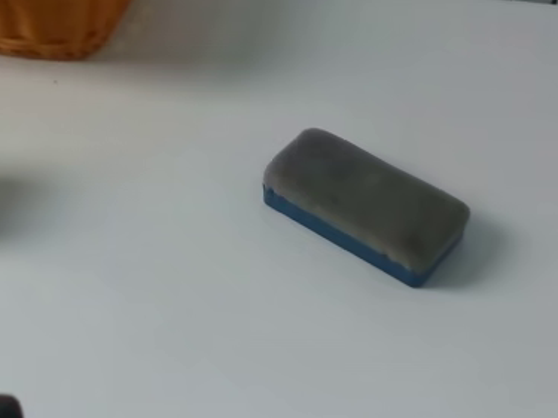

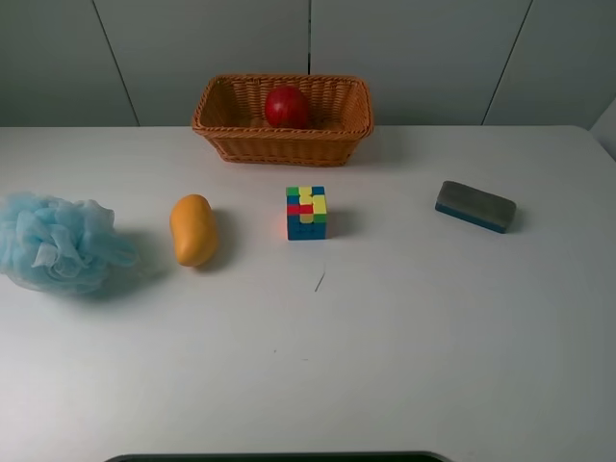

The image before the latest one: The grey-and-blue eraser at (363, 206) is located 363 mm from the end effector's fingertips.
